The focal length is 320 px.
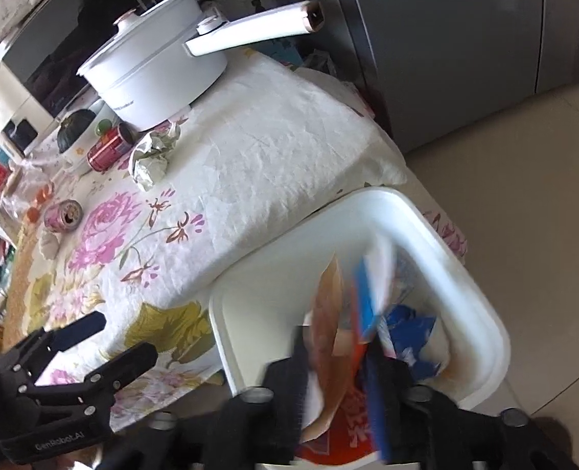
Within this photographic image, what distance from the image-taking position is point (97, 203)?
44.7cm

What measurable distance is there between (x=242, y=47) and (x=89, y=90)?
0.40 meters

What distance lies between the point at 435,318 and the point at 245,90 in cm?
39.4

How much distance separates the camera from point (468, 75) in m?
0.45

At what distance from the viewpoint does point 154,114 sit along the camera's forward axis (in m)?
0.44

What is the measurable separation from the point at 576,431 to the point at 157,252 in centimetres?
62.2

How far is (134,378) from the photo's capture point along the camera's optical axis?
159 millimetres

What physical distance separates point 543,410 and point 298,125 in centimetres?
51.7

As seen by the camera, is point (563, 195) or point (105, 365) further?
point (563, 195)

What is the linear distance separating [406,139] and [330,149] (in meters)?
0.32

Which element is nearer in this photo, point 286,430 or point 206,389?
point 286,430

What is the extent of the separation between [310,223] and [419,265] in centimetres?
12.7

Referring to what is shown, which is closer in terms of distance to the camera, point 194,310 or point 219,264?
point 219,264

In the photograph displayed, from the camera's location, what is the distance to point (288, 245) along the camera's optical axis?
30.5cm

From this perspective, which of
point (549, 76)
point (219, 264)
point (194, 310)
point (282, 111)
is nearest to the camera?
point (219, 264)

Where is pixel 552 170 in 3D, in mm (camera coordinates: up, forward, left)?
(144, 461, -518)

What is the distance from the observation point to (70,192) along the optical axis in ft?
1.82

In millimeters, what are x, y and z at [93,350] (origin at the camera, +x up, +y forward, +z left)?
(-121, 283, 223)

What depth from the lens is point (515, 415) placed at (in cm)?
5.9

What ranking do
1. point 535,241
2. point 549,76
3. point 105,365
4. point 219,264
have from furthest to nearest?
point 549,76 → point 535,241 → point 219,264 → point 105,365

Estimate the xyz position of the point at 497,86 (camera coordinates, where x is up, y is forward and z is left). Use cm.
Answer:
(31.0, 47.7, -39.9)

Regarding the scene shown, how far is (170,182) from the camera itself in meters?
0.37

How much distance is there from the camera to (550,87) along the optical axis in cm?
50.3
